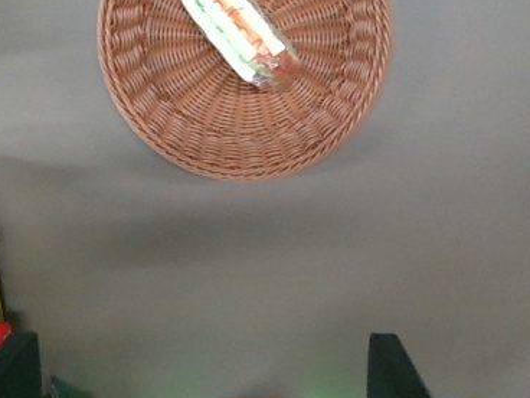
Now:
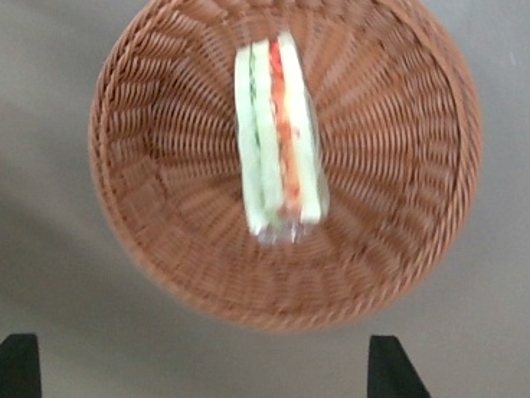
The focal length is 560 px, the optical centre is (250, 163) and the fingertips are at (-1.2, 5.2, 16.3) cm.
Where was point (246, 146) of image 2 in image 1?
[215, 36]
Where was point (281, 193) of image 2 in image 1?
[252, 48]
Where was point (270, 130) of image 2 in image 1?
[224, 18]
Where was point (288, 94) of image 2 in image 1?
out of view
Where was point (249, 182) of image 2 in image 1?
[228, 54]
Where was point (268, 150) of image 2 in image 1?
[229, 29]
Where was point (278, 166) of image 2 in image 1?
[241, 34]
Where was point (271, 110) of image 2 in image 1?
[218, 7]
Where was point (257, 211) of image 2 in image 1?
[243, 67]
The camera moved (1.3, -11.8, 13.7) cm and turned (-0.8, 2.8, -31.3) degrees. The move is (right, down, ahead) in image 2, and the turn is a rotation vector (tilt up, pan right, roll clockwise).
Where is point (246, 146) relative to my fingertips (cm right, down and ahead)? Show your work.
Same point in image 1: (215, 36)
Lens distortion: small
With the camera's turn undone = (215, 36) rotated by (0.8, -2.8, 31.3) degrees = (262, 21)
Parallax in y = 21 - 146 = -125 px
Pixels from centre = 21 - 163 = -142 px
Depth = (focal length × move down - pixels from centre × move ahead) / parallax = (560 × (-11.8) - (-142) × 13.7) / (-125) = (-6608 - (-1945.4)) / (-125) = -4662.6 / (-125) = 37.3 cm
Right of the camera = (x - centre x) × depth / focal length = (246 - 250) × 37.3 / 560 = -0.3 cm
Down from the camera = (y - centre y) × depth / focal length = (146 - 163) × 37.3 / 560 = -1.1 cm
Offset = (right, down, depth) - fingertips = (-0.3, -1.1, 37.3) - (-1.2, 5.2, 16.3) = (0.9, -6.3, 21.0) cm
Between the fingers? no
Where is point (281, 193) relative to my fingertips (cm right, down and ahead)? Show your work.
Same point in image 1: (252, 48)
Lens distortion: small
With the camera's turn undone = (252, 48) rotated by (0.8, -2.8, 31.3) degrees = (288, 51)
Parallax in y = 51 - 193 = -142 px
Pixels from centre = 51 - 163 = -112 px
Depth = (focal length × move down - pixels from centre × move ahead) / parallax = (560 × (-11.8) - (-112) × 13.7) / (-142) = (-6608 - (-1534.4)) / (-142) = -5073.6 / (-142) = 35.7 cm
Right of the camera = (x - centre x) × depth / focal length = (281 - 250) × 35.7 / 560 = 2.0 cm
Down from the camera = (y - centre y) × depth / focal length = (193 - 163) × 35.7 / 560 = 1.9 cm
Offset = (right, down, depth) - fingertips = (2.0, 1.9, 35.7) - (-1.2, 5.2, 16.3) = (3.2, -3.3, 19.4) cm
Between the fingers? no
